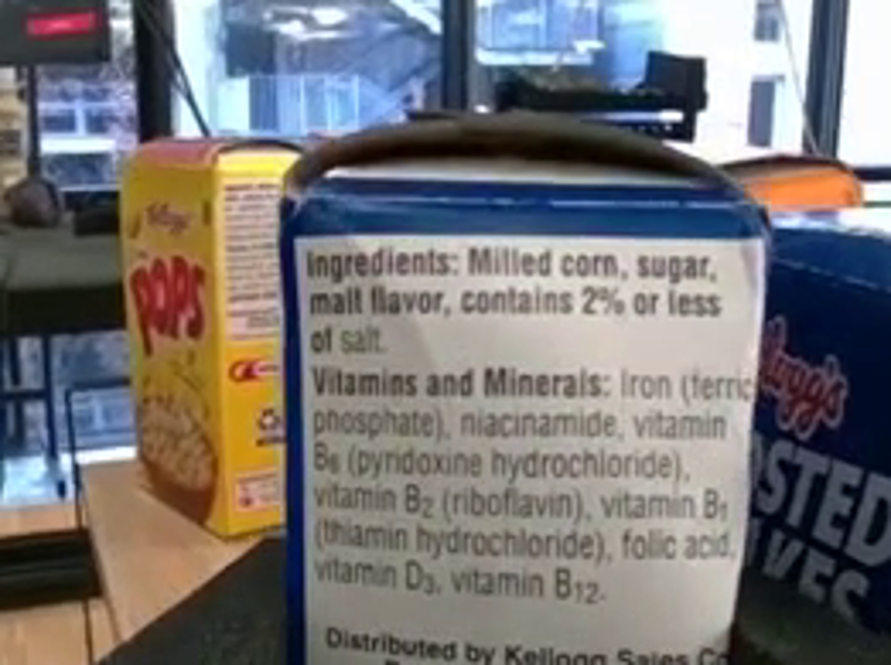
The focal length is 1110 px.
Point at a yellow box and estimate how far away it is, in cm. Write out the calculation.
Location: (199, 185)
Edges: (194, 515), (211, 140)
Size in the image = √((211 − 194)² + (515 − 140)²) = 375 px
Real size ≈ 12.5 cm
Depth = focal length × real size ÷ size in the image = 1110 × 12.5 ÷ 375 = 37.0 cm
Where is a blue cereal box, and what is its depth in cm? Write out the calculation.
Location: (524, 291)
Edges: (291, 560), (739, 560)
Size in the image = 739 − 291 = 448 px
Real size ≈ 3.5 cm
Depth = focal length × real size ÷ size in the image = 1110 × 3.5 ÷ 448 = 8.7 cm
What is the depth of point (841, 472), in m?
0.102
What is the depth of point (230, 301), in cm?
34.5
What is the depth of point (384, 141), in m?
0.091
